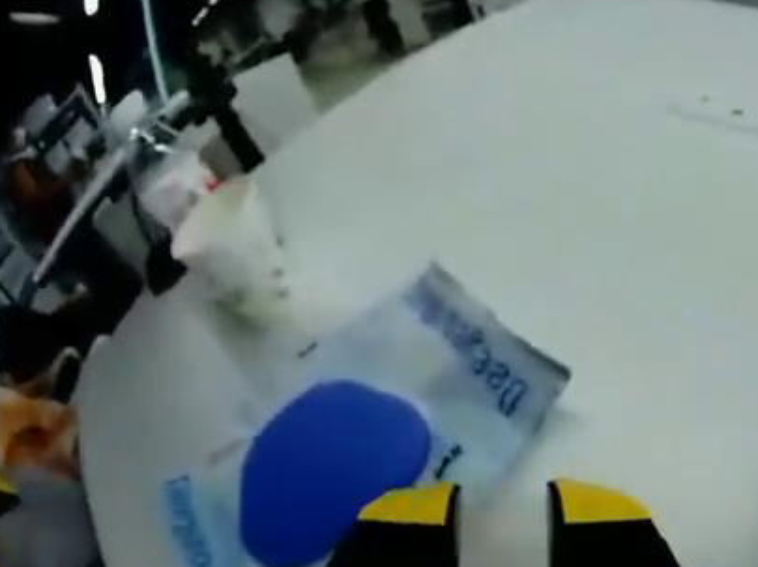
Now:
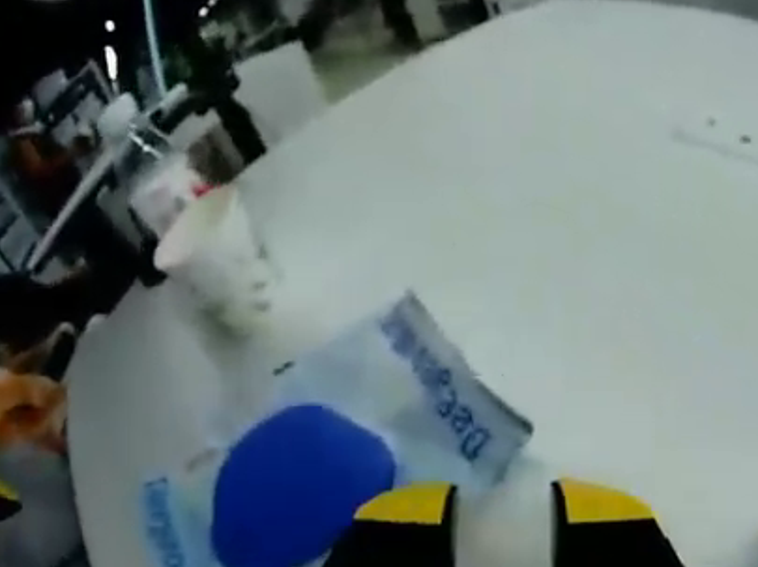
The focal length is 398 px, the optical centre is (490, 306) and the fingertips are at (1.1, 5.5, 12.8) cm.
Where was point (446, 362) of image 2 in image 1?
[477, 322]
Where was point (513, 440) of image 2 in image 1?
[550, 389]
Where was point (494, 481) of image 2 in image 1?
[532, 432]
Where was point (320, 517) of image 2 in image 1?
[351, 497]
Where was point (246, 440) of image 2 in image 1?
[272, 425]
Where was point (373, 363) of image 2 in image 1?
[400, 336]
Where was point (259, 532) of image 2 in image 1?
[291, 520]
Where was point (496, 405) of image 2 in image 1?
[533, 355]
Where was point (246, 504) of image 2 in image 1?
[275, 491]
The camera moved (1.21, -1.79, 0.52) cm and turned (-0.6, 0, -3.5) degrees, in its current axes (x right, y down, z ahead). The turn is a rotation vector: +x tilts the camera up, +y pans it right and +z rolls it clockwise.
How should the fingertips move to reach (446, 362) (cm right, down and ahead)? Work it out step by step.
In image 1: (477, 322)
Lens distortion: small
With the camera's turn undone = (477, 322) rotated by (0.6, 0, 3.5) degrees = (476, 317)
Parallax in y = 317 - 362 = -45 px
Pixels from centre = 317 - 306 = 11 px
Depth = (focal length · move down - pixels from centre · move ahead) / parallax = (398 · (-1.79) - 11 · 0.52) / (-45) = (-712.42 - 5.72) / (-45) = -718.14 / (-45) = 16.0 cm
Right of the camera = (x - centre x) · depth / focal length = (446 - 490) · 16.0 / 398 = -1.8 cm
Down from the camera = (y - centre y) · depth / focal length = (362 - 306) · 16.0 / 398 = 2.3 cm
Offset = (right, down, depth) - fingertips = (-1.8, 2.3, 16.0) - (1.1, 5.5, 12.8) = (-2.9, -3.2, 3.2) cm
Between the fingers? no
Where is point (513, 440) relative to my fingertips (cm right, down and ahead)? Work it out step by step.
In image 1: (550, 389)
Lens distortion: small
With the camera's turn undone = (550, 389) rotated by (0.6, 0, 3.5) degrees = (545, 388)
Parallax in y = 388 - 440 = -52 px
Pixels from centre = 388 - 306 = 82 px
Depth = (focal length · move down - pixels from centre · move ahead) / parallax = (398 · (-1.79) - 82 · 0.52) / (-52) = (-712.42 - 42.64) / (-52) = -755.06 / (-52) = 14.5 cm
Right of the camera ≈ 0.9 cm
Down from the camera ≈ 5.1 cm
Offset = (right, down, depth) - fingertips = (0.9, 5.1, 14.5) - (1.1, 5.5, 12.8) = (-0.2, -0.4, 1.7) cm
Between the fingers? no
